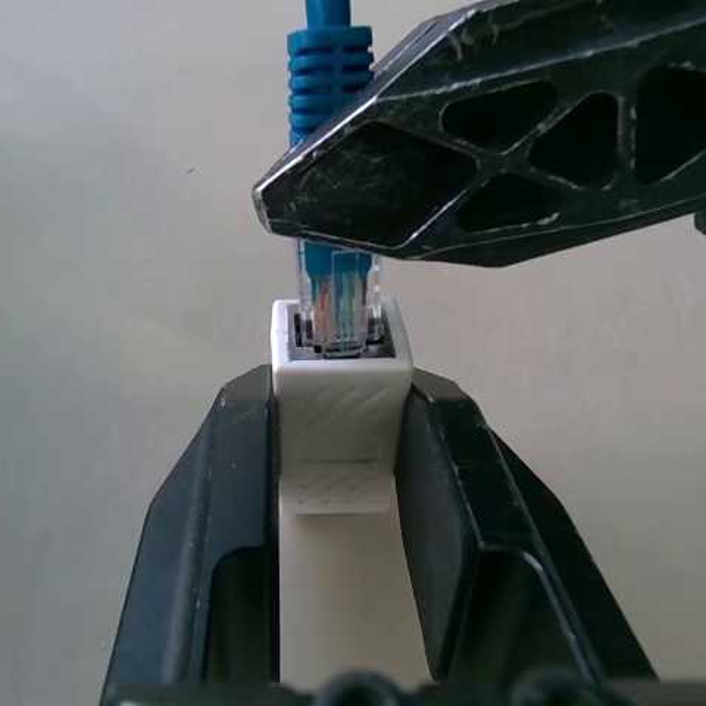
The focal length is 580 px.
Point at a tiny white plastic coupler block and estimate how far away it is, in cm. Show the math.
Pixel: (340, 408)
Endpoints: (278, 407), (403, 405)
Apparent span = sqrt((403 - 278)^2 + (407 - 405)^2) = 125 px
Real span: about 1.8 cm
Distance = focal length * real span / apparent span = 580 * 1.8 / 125 = 8.4 cm
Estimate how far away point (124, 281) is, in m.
0.142
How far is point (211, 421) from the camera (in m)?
0.081
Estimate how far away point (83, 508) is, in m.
0.107
